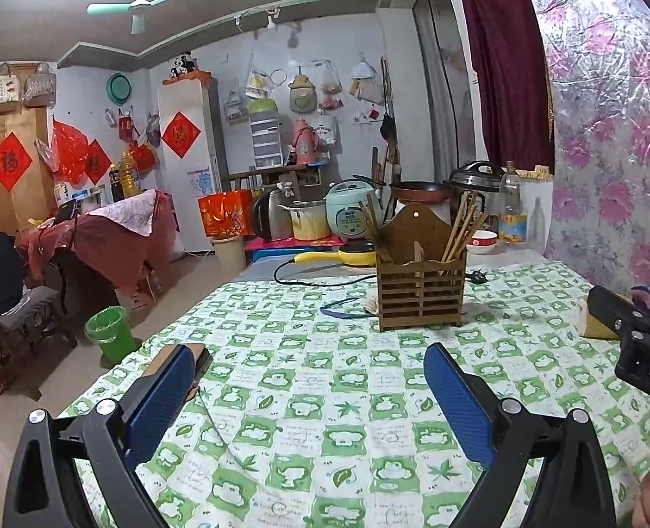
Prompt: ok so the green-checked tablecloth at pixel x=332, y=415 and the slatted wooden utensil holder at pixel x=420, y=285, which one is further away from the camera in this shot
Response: The slatted wooden utensil holder

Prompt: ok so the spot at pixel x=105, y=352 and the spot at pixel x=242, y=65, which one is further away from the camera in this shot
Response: The spot at pixel x=242, y=65

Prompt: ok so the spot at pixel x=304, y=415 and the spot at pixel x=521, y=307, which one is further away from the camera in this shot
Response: The spot at pixel x=521, y=307

